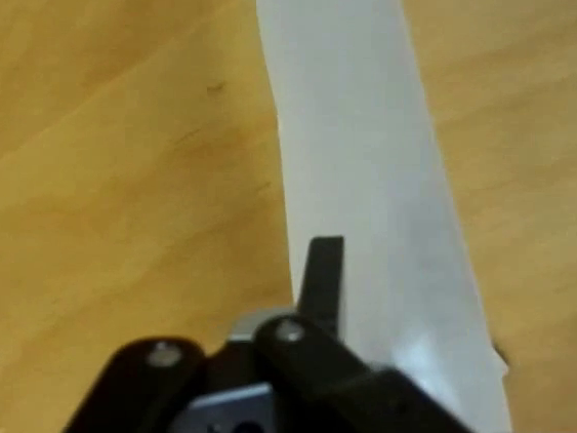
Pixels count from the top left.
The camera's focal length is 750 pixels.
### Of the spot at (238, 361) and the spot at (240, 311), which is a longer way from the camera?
the spot at (240, 311)

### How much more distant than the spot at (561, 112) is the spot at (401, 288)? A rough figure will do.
33 mm

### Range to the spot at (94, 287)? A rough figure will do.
267 mm

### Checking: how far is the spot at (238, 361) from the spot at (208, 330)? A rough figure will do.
126 mm

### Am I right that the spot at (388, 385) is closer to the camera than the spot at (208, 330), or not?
yes

